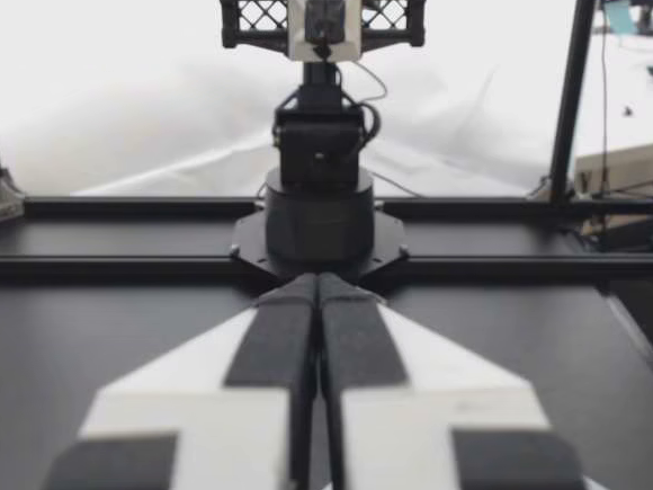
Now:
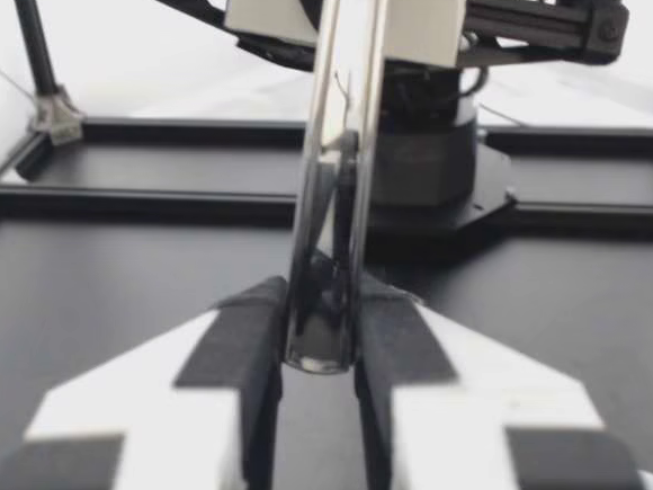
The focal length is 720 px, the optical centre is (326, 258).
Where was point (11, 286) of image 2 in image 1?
out of view
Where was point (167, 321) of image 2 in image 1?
[114, 362]
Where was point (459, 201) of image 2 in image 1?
[362, 255]
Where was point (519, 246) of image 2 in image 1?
[415, 292]
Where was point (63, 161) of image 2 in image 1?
[7, 236]
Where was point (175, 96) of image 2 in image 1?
[107, 178]
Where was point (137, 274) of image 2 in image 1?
[85, 326]
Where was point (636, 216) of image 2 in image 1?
[506, 264]
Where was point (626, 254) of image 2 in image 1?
[499, 293]
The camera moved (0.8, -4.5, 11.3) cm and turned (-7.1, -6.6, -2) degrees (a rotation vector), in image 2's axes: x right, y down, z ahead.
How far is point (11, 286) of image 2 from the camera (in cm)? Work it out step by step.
In image 1: out of view, so can't triangulate
Estimated depth: about 63.5 cm
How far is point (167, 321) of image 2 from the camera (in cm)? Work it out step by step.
In image 1: (114, 362)
Lens distortion: small
Without the rotation = (114, 362) rotated by (7.1, 6.6, 2) degrees = (201, 265)
Disparity in y = 265 - 321 = -56 px
Pixels from centre = 265 - 258 = 7 px
Depth = (focal length * move down - pixels from centre * move ahead) / disparity = (720 * (-4.5) - 7 * 11.3) / (-56) = (-3240 - 79.1) / (-56) = -3319.1 / (-56) = 59.3 cm
